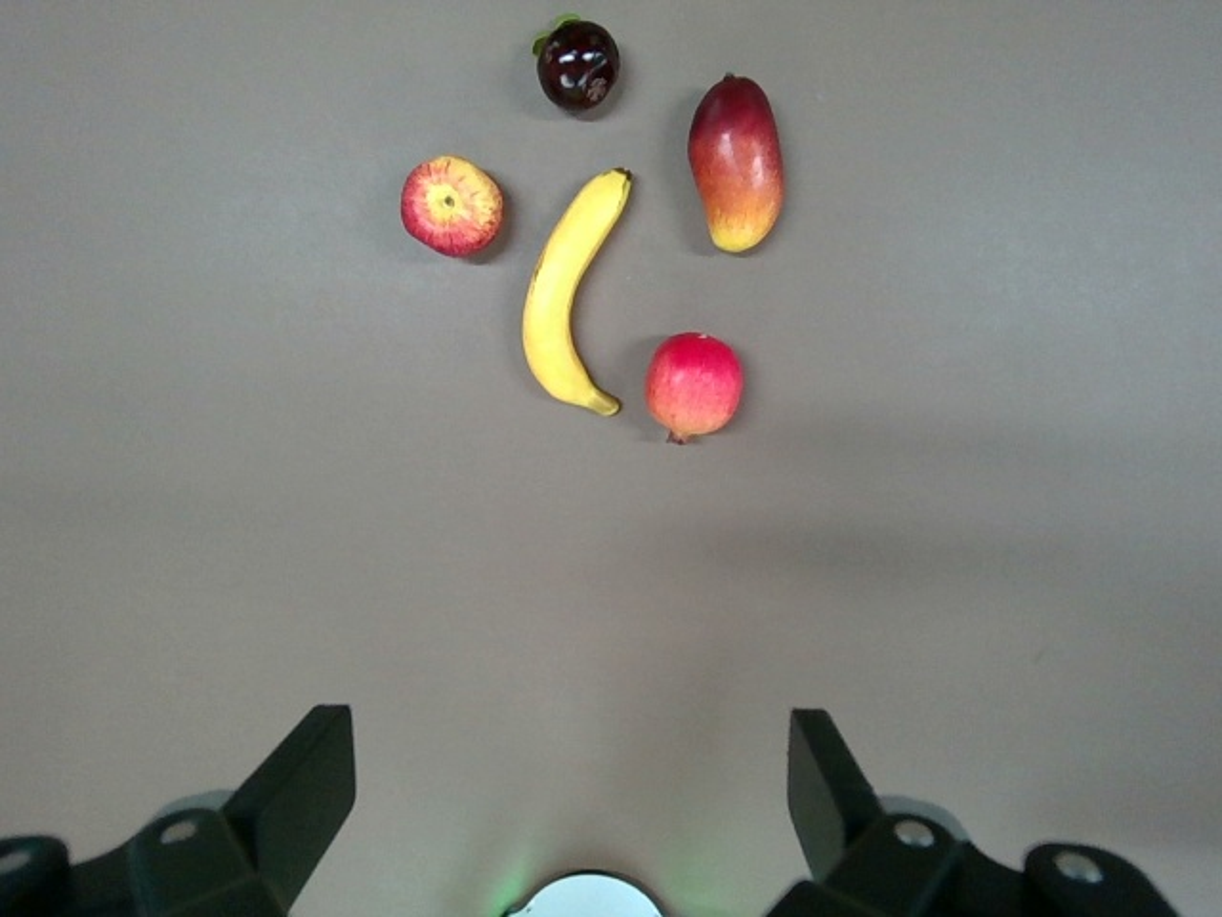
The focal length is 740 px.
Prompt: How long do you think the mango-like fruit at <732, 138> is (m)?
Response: It's about 0.119 m long.

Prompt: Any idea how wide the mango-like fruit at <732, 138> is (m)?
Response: Probably around 0.063 m.

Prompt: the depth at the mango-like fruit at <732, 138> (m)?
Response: Around 0.526 m.

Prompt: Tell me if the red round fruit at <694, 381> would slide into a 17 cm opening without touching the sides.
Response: Yes

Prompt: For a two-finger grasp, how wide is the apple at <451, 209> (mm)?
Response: 74 mm

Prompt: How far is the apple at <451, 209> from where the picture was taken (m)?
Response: About 0.538 m from the camera.

